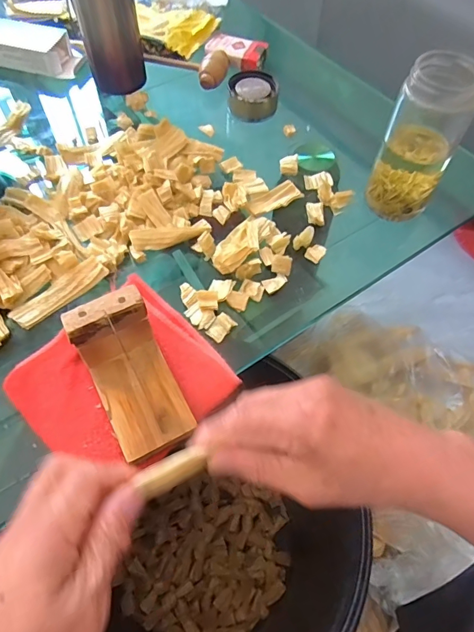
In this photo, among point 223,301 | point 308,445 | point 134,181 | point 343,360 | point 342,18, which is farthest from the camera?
point 342,18

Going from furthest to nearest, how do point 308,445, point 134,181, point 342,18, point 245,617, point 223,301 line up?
point 342,18 → point 245,617 → point 134,181 → point 223,301 → point 308,445

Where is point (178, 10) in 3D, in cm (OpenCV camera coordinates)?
(-9.1, -47.2, 65.8)

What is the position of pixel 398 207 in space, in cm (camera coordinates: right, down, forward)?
(17.5, -11.8, 45.9)

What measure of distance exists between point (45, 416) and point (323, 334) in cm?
57.0

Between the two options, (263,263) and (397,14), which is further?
(397,14)

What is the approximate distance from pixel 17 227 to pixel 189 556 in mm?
523

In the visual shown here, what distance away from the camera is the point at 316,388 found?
25.5cm

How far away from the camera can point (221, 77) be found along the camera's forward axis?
0.59m

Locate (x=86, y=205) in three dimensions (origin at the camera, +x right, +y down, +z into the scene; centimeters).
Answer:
(-16.5, -12.1, 46.5)

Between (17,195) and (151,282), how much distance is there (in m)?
0.23

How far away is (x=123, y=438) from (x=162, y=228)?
0.748 ft

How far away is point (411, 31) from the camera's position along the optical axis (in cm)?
82.3

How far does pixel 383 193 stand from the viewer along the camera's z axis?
455mm

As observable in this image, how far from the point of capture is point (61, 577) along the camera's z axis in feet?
0.65

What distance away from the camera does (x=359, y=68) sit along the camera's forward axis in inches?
37.41

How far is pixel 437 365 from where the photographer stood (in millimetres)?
831

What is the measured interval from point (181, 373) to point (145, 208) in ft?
0.64

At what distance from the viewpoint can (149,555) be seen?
64.6 cm

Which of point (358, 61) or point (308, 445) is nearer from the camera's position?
point (308, 445)

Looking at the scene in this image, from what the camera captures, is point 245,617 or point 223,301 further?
point 245,617

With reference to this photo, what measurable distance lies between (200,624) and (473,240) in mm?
958

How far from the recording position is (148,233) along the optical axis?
1.477 feet
